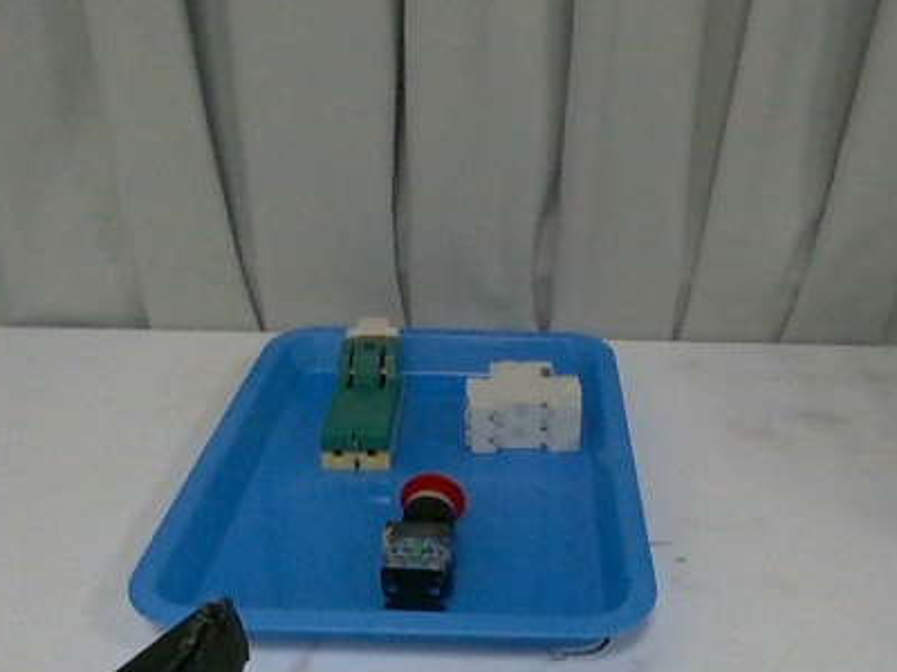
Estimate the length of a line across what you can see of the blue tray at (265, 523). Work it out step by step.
Actual span ≈ 26.5 cm
Edges: (190, 474), (640, 497)
Span in the image = √((640 - 190)² + (497 - 474)²) = 451 px
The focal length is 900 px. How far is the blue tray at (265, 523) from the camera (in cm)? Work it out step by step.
Depth = focal length · actual span / span in the image = 900 · 26.5 / 451 = 52.9 cm
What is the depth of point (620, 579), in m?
0.468
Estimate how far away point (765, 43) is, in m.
0.615
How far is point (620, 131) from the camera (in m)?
0.649
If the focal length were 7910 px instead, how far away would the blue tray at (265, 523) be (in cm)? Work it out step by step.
Depth = focal length · actual span / span in the image = 7910 · 26.5 / 451 = 464.8 cm
